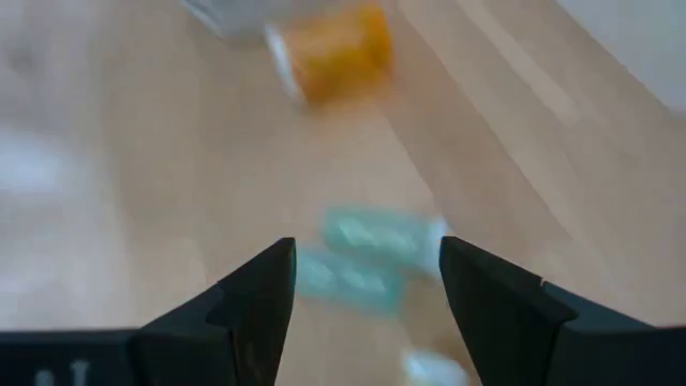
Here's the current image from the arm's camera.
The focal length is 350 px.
Quick one: depth of the spot at pixel column 234, row 236? Give it in cm. Answer in a sentence. The distance between the lens and the spot at pixel column 234, row 236 is 21.0 centimeters.
Give a pixel on any teal bottles, and its distance along the optical axis in cm. column 370, row 252, 18.6 centimeters
